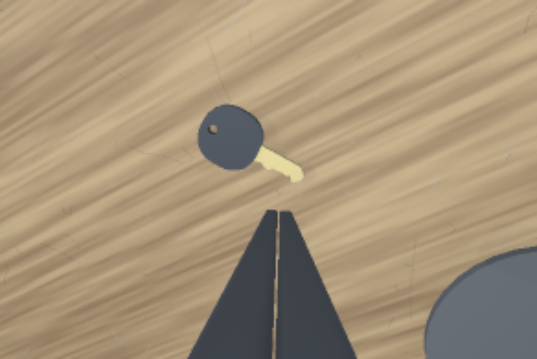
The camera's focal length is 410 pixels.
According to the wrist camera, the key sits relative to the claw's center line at 0.5in up.
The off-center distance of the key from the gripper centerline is 0.6in to the left.
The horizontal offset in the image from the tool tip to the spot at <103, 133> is 3.0in to the left.
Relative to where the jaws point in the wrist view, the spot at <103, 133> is 0.5in up.
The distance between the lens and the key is 6.7in.
